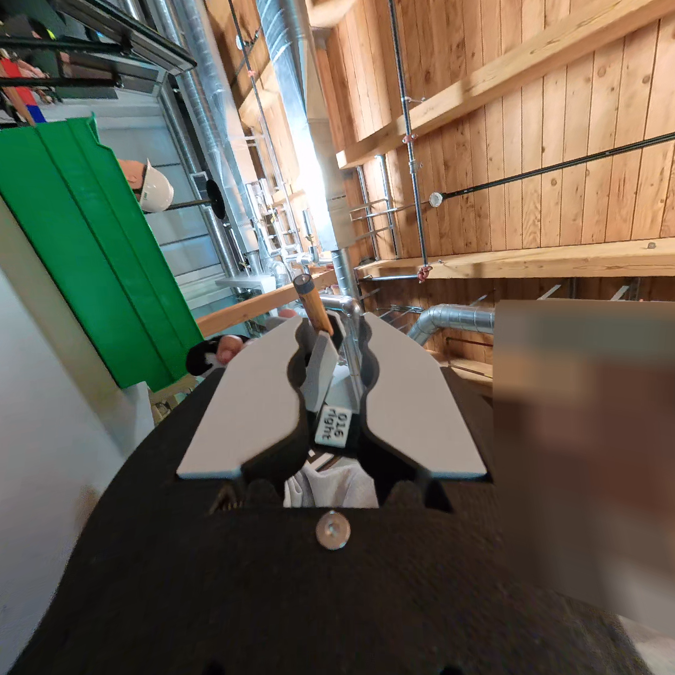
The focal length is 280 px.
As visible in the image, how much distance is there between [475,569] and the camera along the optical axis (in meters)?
0.045

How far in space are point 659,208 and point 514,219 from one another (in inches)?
32.07

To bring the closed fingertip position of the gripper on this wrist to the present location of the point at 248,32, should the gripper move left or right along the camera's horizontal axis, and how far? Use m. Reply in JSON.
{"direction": "left", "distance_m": 1.210}

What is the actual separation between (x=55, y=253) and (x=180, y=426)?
0.341 metres

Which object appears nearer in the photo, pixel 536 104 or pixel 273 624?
pixel 273 624

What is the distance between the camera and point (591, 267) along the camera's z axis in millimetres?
1803

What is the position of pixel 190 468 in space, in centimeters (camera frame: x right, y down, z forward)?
(-3.3, 3.0, 6.4)

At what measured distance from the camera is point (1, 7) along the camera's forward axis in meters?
2.505

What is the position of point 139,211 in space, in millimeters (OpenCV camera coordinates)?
(-218, -139, 312)

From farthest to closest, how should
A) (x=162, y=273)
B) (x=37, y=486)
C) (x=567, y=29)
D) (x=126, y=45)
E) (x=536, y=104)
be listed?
(x=536, y=104), (x=567, y=29), (x=126, y=45), (x=162, y=273), (x=37, y=486)

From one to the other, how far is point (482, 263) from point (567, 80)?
117.9cm

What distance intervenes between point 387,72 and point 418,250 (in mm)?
1662

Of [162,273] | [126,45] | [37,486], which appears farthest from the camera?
[126,45]

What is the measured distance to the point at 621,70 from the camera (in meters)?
1.621

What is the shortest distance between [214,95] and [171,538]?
220.19 inches

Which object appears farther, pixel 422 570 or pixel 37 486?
pixel 37 486

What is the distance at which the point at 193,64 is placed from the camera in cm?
84.9

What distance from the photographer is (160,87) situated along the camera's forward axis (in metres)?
1.165

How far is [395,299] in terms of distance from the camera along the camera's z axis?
3807 millimetres

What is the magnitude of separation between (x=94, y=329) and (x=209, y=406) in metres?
0.323

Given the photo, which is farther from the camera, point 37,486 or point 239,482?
point 37,486

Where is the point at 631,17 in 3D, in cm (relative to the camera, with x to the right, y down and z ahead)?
(140.5, -153.1, 135.5)

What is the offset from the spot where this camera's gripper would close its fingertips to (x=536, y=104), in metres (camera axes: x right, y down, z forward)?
(1.379, -1.602, 1.818)

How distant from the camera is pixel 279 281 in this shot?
172.34 inches

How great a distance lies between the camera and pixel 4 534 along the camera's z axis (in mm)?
83

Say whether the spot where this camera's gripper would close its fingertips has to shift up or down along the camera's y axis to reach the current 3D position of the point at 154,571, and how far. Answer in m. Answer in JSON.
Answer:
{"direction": "down", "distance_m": 0.047}

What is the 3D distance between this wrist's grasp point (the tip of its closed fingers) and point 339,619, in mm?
115
